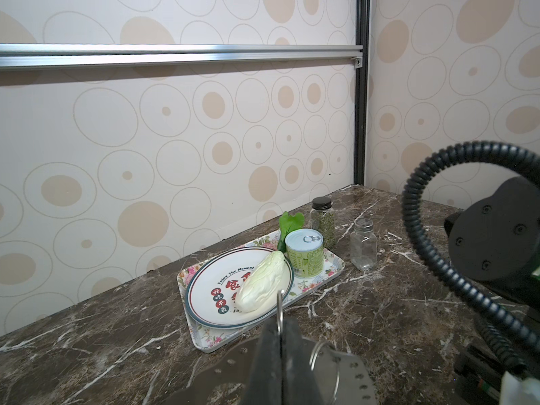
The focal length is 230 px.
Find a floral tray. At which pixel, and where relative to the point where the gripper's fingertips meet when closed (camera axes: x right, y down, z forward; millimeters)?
(199, 338), offset (-109, 140, 250)

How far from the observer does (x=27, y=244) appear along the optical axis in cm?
44.7

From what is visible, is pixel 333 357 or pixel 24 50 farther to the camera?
pixel 24 50

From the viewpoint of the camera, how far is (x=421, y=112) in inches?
26.58

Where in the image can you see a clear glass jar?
(362,245)

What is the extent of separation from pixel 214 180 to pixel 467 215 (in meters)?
0.550

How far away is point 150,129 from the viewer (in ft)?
1.687

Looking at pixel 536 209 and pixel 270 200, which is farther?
pixel 270 200

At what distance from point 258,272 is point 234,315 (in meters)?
0.073

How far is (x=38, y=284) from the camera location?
18.41 inches

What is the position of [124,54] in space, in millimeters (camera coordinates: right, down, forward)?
(-272, -260, 436)

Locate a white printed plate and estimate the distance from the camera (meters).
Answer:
[210,280], 0.455 meters

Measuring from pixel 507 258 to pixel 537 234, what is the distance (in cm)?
1.8

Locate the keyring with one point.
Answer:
[280, 312]

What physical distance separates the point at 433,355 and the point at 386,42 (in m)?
0.802

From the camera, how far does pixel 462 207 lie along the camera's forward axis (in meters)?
0.648

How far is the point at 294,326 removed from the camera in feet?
0.286

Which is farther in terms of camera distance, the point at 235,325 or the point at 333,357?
the point at 235,325

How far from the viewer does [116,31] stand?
0.443 m

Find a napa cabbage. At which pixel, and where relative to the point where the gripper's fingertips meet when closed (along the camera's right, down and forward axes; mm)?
(266, 284), offset (-9, 76, 283)

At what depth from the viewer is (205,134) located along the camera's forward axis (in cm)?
57.9

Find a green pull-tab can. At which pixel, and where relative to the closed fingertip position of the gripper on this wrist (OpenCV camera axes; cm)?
(306, 254), offset (6.5, 3.9, 32.2)

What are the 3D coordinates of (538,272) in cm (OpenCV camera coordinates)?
(14.7, 3.5, 11.7)
